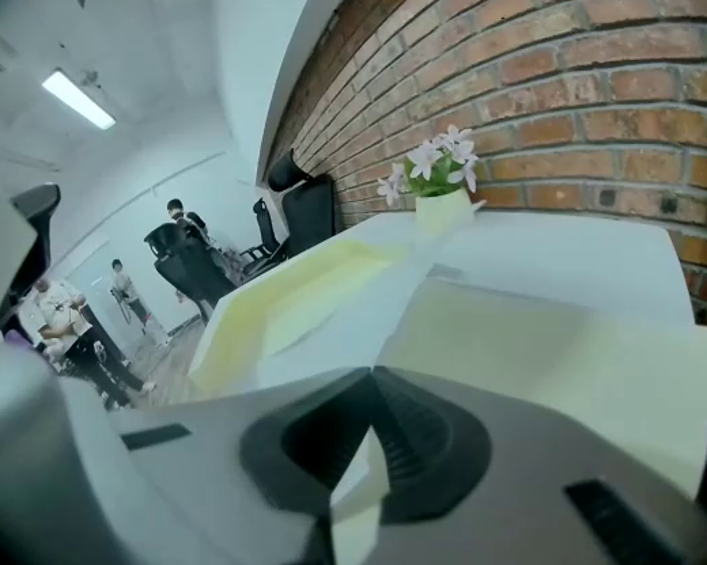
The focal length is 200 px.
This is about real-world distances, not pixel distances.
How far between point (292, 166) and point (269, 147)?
0.867 metres

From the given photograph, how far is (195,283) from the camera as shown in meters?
1.114

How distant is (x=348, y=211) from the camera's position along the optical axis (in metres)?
1.006

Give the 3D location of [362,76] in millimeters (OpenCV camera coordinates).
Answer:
(14, -618, 445)

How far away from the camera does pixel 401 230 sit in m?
0.507

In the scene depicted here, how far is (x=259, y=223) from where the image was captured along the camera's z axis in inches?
103.68

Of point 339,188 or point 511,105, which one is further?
point 339,188

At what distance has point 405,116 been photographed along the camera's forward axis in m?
0.427

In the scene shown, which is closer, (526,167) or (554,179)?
(554,179)

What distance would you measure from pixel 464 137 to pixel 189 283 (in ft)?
4.964

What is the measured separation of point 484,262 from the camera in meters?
0.259

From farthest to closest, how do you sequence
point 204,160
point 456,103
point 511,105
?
point 204,160
point 456,103
point 511,105

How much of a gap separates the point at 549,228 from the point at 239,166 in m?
3.698

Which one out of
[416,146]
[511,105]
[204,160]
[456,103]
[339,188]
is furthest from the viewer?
[204,160]

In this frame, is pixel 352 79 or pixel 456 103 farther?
pixel 352 79

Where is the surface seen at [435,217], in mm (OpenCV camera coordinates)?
(168, -131, 384)

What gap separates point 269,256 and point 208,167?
1.785 metres

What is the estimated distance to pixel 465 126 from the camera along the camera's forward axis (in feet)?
1.065

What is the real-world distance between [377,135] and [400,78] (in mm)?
198

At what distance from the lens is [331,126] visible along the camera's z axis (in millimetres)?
724

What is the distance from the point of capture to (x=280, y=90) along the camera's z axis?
681mm

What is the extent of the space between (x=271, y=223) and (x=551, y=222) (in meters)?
2.716

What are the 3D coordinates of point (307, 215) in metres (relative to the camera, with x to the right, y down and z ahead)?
(-0.267, -0.386, 1.133)
